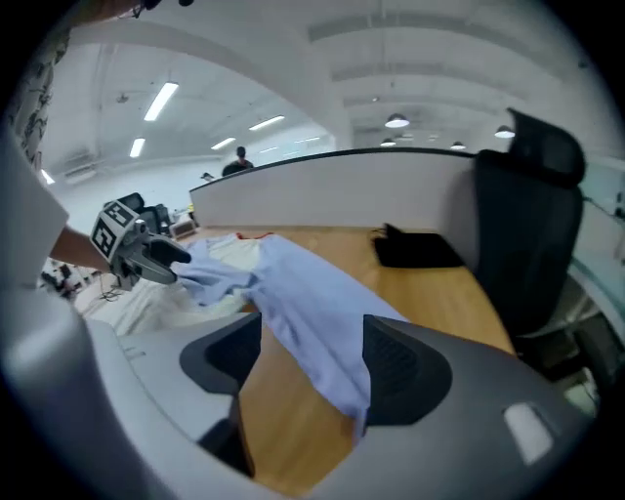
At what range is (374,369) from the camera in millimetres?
66

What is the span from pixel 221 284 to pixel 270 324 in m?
0.136

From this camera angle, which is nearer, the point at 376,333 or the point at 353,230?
the point at 376,333

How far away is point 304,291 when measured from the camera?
0.737 feet

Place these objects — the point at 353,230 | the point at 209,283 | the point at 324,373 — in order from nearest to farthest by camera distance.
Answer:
1. the point at 324,373
2. the point at 209,283
3. the point at 353,230

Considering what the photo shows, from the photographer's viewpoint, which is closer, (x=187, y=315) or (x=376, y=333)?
(x=376, y=333)

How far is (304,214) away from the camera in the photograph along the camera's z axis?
54.3cm

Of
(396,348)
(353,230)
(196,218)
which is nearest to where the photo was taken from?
(396,348)

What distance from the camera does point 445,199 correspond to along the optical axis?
34.6 cm

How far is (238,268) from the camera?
0.307 meters

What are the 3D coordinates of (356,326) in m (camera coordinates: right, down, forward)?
(0.053, 0.097, 0.158)

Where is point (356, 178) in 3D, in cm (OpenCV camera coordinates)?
(13.8, -20.4, 42.5)

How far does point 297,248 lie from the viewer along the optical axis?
14.70 inches

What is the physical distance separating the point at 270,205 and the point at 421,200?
0.537 m

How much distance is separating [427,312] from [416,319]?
2.2cm

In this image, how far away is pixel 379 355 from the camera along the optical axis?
64 millimetres

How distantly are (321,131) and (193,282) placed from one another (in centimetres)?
540.1

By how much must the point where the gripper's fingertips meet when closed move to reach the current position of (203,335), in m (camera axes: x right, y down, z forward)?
(-0.038, -0.015, -0.059)

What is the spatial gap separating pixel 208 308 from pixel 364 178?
49.6 centimetres

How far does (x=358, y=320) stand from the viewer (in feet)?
0.542

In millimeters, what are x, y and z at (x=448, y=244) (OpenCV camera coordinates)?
(309, 1, 265)

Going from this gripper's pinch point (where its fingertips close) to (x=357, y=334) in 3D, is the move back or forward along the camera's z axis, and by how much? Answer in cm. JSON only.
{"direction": "forward", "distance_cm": 4.2}

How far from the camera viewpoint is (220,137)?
15.196 feet

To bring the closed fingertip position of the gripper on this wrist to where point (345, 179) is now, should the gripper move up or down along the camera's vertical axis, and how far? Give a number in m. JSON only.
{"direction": "up", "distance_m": 0.259}

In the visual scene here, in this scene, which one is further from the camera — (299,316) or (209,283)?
(209,283)

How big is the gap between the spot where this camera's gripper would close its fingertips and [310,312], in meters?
0.089

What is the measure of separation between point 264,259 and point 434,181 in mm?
518
